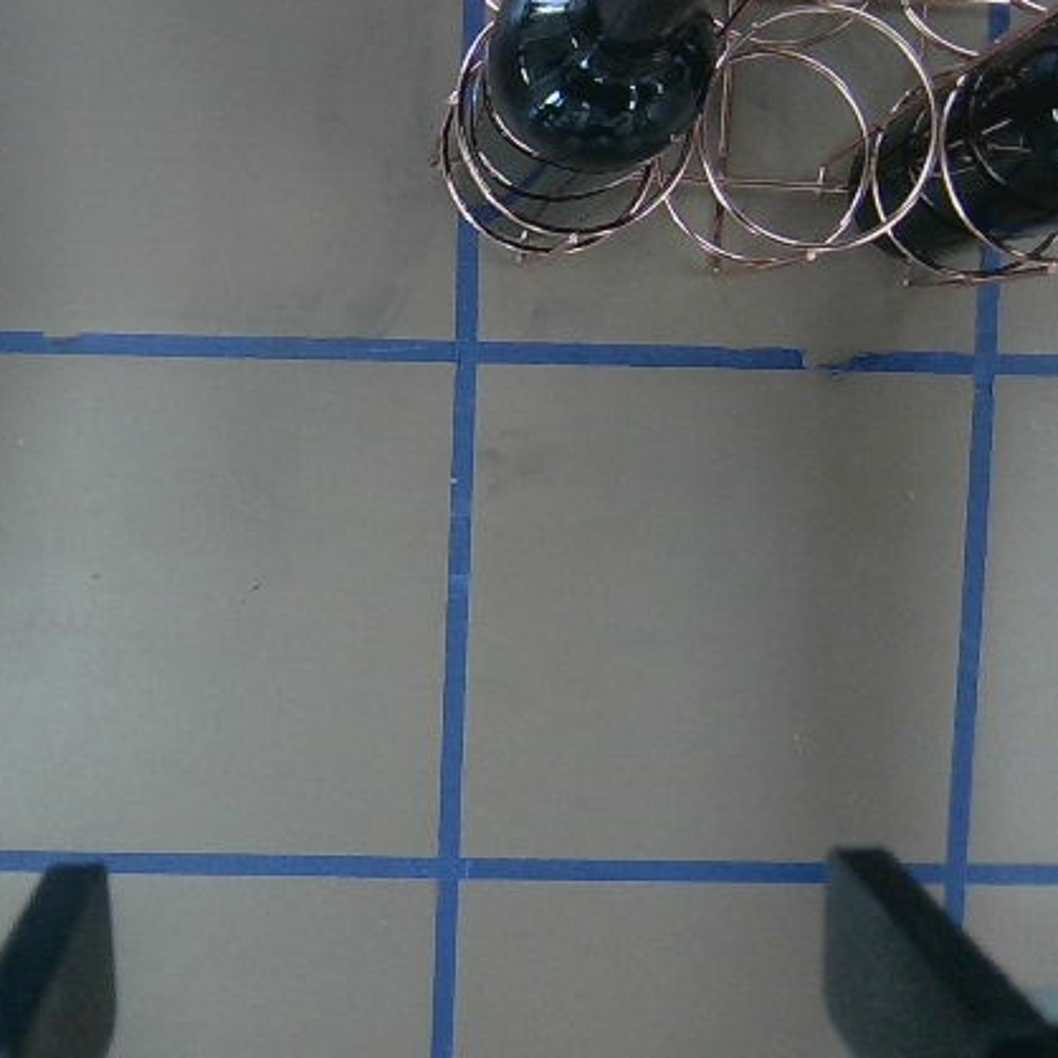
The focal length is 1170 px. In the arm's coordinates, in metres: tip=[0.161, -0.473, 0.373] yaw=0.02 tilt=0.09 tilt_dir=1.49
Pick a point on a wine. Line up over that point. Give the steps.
Wine: at (601, 51)
Where the gripper would land: (395, 574)
Gap right in the image ≈ 0.057 m
Gap up in the image ≈ 0.173 m
Image right, in the arm's axes = (cos(yaw), sin(yaw)) = (cos(0.02), sin(0.02)) = (1.000, 0.020)
Image up, in the arm's axes = (-sin(yaw), cos(yaw)) = (-0.020, 1.000)
Move = gap right * image right + gap up * image up = 0.057 * (1.000, 0.020) + 0.173 * (-0.020, 1.000) = (0.054, 0.174) m
Goal = tip + move = (0.161, -0.473) + (0.054, 0.174) = (0.215, -0.299) m
Distance to move = sqrt(0.054^2 + 0.174^2) = 0.182 m
Lined up to begin with (within 0.02 m)? 0.182 >= 0.02, so no
